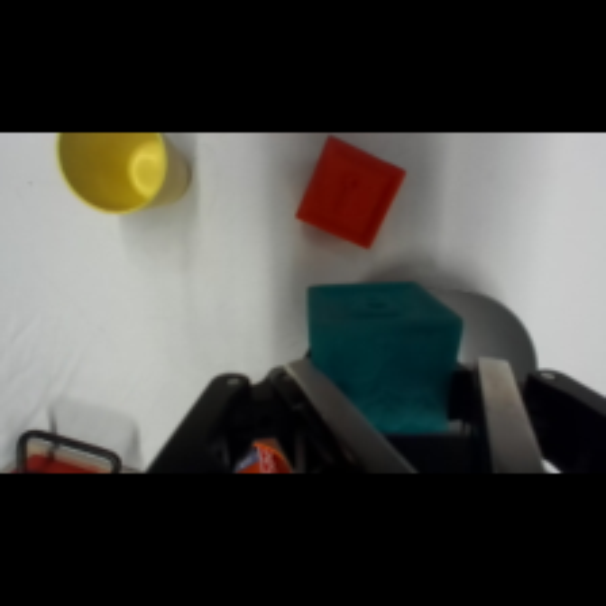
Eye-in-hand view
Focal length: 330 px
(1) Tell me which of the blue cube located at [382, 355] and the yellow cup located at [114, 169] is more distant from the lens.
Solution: The yellow cup, it's more distant.
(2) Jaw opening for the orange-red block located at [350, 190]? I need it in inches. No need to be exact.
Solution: The orange-red block located at [350, 190]: about 2 inches.
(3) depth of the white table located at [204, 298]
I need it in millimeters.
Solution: It's 335 millimeters away.
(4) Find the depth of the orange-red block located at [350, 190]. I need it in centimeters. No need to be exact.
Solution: I'd say 21 centimeters.
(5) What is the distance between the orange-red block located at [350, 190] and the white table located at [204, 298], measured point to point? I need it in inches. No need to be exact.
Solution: About 8 inches, straight-line.
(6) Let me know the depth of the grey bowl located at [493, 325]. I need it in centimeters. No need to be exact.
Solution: Roughly 30 centimeters from the viewpoint.
